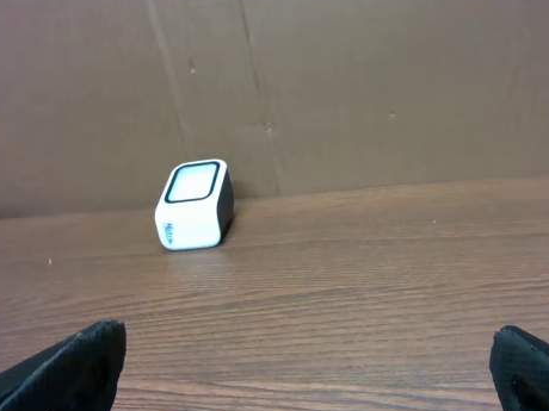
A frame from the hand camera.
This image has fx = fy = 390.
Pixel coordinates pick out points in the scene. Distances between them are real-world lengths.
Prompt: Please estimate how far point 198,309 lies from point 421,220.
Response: Approx. 0.297 m

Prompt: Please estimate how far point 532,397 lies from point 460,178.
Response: Approx. 0.567 m

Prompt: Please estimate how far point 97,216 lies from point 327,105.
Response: Approx. 0.469 m

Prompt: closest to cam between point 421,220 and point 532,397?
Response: Point 532,397

